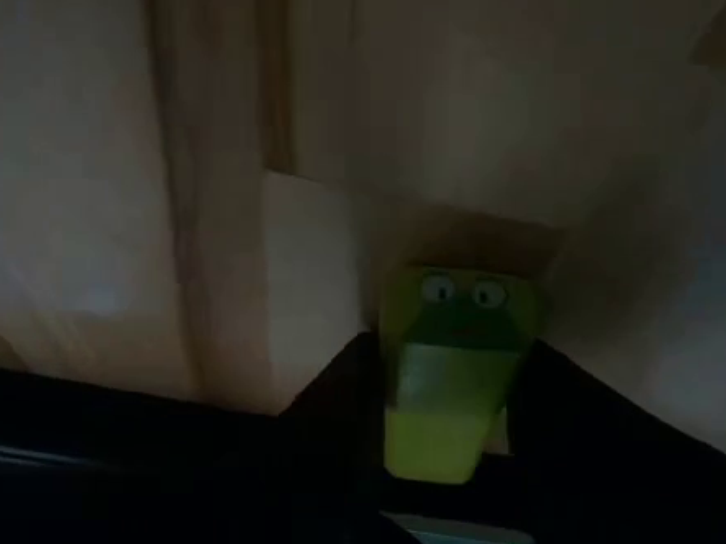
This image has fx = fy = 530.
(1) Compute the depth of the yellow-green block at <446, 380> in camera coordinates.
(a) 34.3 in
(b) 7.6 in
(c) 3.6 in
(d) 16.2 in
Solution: c
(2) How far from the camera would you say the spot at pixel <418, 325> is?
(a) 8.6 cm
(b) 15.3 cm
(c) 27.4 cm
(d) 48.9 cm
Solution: a
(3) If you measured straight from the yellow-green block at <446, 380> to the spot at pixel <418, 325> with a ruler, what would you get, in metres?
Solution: 0.013 m
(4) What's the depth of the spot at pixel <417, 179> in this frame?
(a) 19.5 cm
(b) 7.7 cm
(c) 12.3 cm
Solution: b
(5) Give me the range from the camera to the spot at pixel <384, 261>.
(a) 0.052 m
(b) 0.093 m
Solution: b
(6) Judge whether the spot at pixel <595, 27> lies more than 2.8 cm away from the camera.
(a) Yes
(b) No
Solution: a
